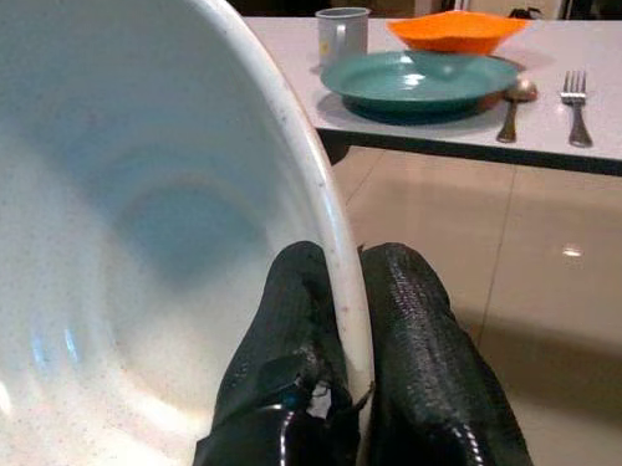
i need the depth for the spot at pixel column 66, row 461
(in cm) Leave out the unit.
13.8
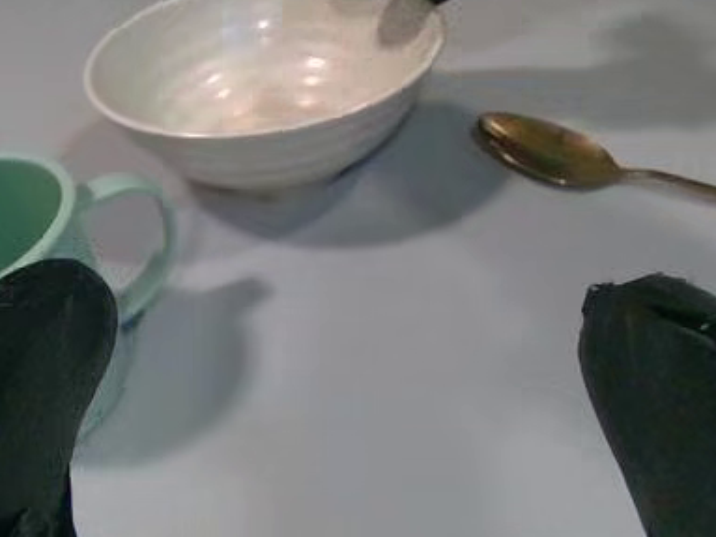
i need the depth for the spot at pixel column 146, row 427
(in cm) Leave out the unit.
26.7
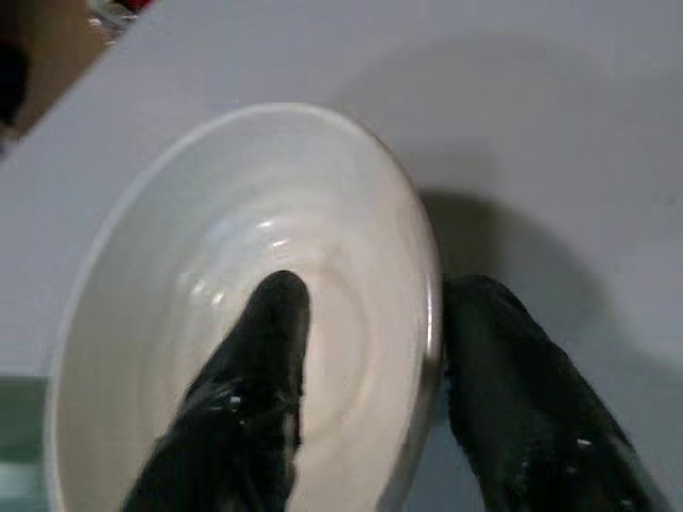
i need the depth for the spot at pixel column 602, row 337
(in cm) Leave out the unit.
12.8
